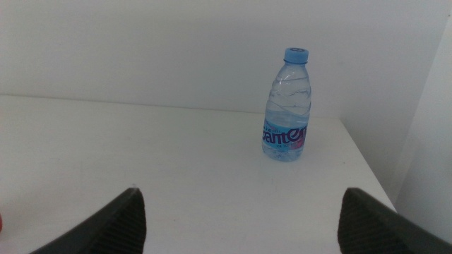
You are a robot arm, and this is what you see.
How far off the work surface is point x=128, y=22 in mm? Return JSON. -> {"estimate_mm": 151}
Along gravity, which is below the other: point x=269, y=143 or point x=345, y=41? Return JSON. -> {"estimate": "point x=269, y=143"}
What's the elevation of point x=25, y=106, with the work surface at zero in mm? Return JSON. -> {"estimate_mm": 0}
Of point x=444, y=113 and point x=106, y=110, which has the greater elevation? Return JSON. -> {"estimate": "point x=444, y=113"}
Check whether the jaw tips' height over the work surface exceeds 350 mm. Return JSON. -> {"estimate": false}
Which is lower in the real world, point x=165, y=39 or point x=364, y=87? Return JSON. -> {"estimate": "point x=364, y=87"}
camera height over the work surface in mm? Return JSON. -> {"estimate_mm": 268}
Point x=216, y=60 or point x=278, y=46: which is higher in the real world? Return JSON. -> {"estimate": "point x=278, y=46"}
